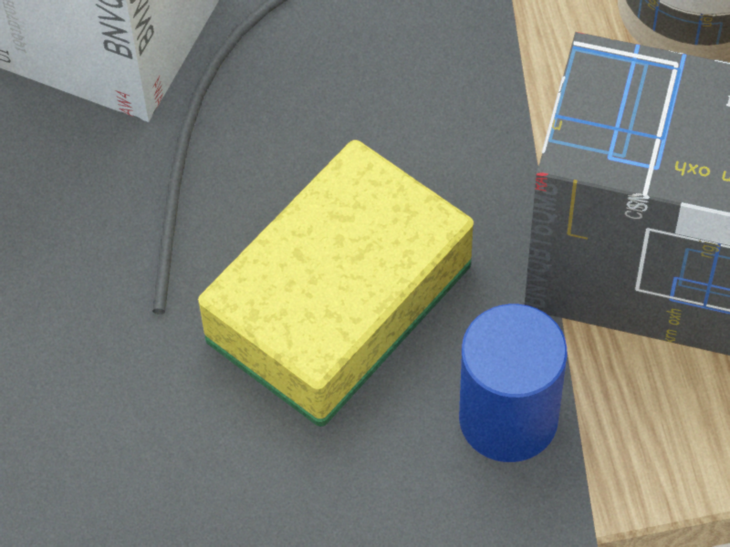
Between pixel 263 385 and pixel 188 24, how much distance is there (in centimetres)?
16.1

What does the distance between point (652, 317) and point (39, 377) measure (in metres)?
0.23

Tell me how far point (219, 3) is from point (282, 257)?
15.1 centimetres

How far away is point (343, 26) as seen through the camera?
93.8cm

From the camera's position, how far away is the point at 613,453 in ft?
2.76

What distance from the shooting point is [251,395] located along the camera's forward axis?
85.5 cm

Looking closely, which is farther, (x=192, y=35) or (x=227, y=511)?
(x=192, y=35)

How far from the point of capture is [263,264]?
2.765 ft

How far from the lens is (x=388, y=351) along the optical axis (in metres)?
0.86

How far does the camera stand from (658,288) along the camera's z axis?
2.720ft

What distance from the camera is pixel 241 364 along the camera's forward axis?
0.85m

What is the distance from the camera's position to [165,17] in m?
0.89

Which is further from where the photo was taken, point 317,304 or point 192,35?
point 192,35

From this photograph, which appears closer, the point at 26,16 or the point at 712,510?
the point at 712,510

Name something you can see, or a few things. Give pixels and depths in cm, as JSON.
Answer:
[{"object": "cylinder", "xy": [511, 382], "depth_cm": 79.2}]

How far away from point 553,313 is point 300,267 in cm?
10.1

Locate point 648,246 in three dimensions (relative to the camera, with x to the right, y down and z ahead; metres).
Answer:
(0.101, -0.010, 0.806)

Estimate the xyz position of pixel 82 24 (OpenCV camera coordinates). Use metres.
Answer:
(-0.109, -0.097, 0.872)
